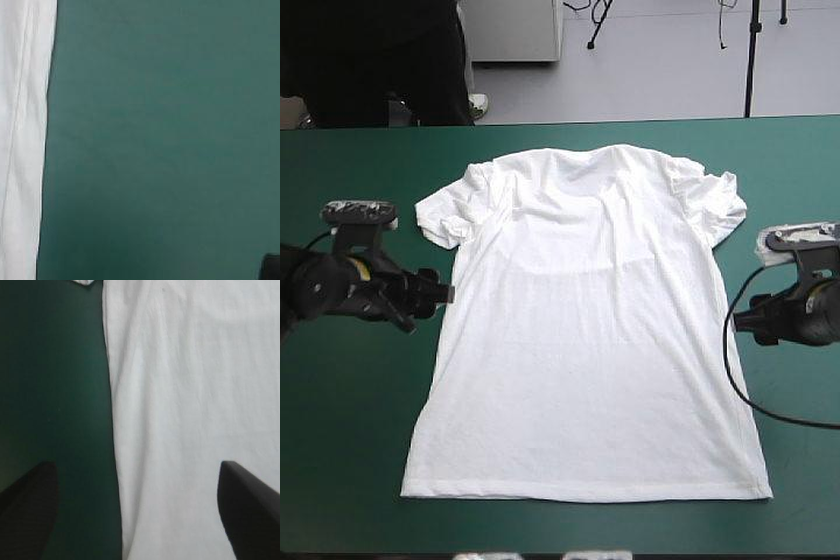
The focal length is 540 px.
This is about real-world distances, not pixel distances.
* **measured distance point x=210, y=160 to point x=119, y=137:** 4.7cm
* **distance point x=10, y=66 to point x=194, y=98:** 9.3cm
* **sensor-to-point x=194, y=98 distance:** 27.7cm
